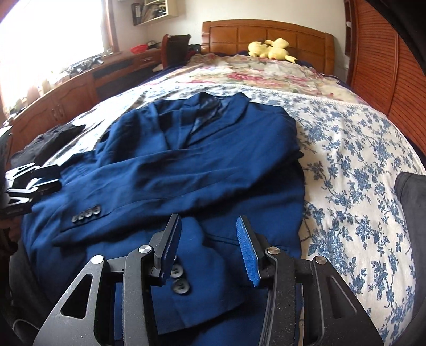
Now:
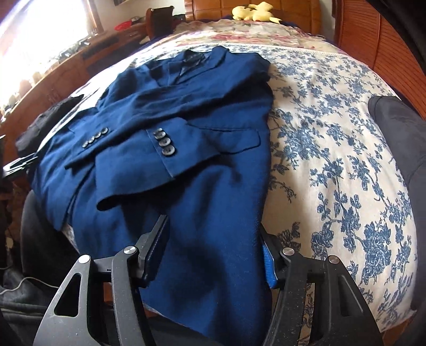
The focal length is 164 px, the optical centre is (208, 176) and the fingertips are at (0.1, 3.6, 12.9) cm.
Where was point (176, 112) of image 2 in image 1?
[188, 207]
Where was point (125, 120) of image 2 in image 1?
[121, 207]
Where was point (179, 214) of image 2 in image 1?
out of view
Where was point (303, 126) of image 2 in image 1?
[333, 227]
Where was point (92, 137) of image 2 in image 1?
[82, 213]
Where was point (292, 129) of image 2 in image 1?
[323, 235]
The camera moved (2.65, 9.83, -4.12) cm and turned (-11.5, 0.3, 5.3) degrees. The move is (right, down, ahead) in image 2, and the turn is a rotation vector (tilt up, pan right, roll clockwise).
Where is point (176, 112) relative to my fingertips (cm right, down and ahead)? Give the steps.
Same point in image 1: (188, 207)
Lens distortion: too large to triangulate
Depth: about 23.3 cm
Right of the camera: about -4.9 cm
Down from the camera: about -9.7 cm
From the fingertips = (right, down, depth) - fingertips = (-4.9, -9.7, 23.3) - (0.1, 3.6, 12.9) = (-5.0, -13.3, 10.4) cm
Between the fingers? no
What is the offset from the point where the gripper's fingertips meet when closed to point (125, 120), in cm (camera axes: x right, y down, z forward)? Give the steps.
Same point in image 1: (121, 207)
Lens distortion: too large to triangulate
Depth: about 22.2 cm
Right of the camera: about -13.1 cm
Down from the camera: about -8.7 cm
From the fingertips = (right, down, depth) - fingertips = (-13.1, -8.7, 22.2) - (0.1, 3.6, 12.9) = (-13.2, -12.3, 9.3) cm
Between the fingers? no
